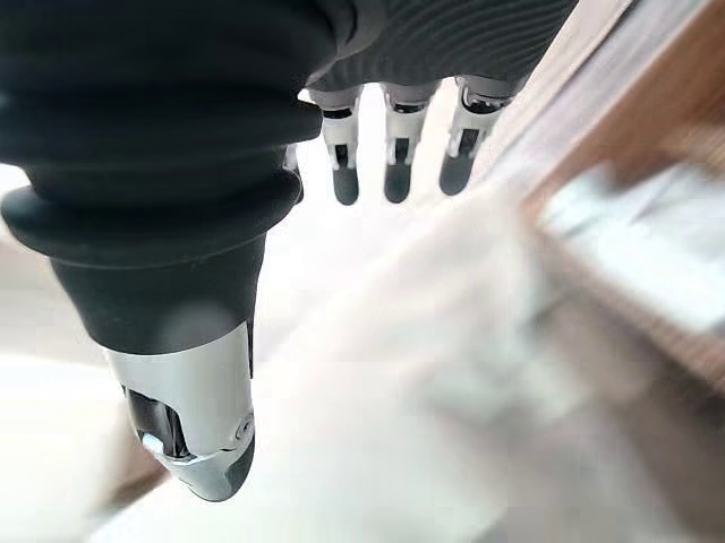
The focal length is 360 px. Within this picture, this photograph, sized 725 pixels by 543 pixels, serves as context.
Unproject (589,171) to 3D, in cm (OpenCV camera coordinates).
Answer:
(26.9, -13.0, 40.3)

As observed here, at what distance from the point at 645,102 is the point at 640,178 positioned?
0.258ft

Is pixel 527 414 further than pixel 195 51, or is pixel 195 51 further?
pixel 527 414

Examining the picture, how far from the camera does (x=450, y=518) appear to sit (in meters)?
0.229

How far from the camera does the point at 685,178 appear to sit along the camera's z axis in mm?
333

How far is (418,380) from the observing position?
0.949ft

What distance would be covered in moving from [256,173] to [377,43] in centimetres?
4.7

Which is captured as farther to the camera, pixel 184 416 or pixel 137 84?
pixel 184 416

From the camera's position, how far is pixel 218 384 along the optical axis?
0.252 feet

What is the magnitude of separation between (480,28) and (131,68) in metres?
0.072

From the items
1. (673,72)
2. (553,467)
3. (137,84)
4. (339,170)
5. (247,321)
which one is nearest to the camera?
(137,84)

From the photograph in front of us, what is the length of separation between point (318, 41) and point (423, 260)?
33.7 centimetres

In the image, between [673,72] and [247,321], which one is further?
[673,72]

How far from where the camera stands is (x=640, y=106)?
36.9cm

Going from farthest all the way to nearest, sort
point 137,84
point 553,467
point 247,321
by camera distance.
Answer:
point 553,467, point 247,321, point 137,84

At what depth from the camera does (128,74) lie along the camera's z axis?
0.044 metres

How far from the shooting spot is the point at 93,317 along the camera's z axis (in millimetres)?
62

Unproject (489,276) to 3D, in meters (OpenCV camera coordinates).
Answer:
(0.139, -0.011, 0.354)

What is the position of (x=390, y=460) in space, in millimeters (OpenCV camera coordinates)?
(30, 127, 261)

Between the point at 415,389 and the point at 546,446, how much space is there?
101 millimetres

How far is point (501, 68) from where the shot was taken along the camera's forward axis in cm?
9.4

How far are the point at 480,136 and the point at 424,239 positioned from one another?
0.911 feet

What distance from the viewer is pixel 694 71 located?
1.165 ft
